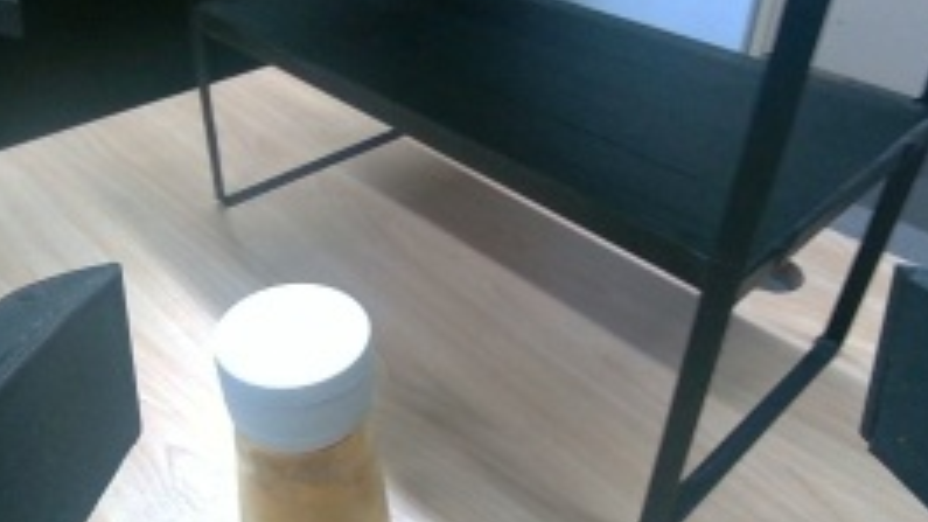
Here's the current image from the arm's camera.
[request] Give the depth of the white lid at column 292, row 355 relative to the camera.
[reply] 310 mm.
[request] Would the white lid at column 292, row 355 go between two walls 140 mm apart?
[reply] Yes.
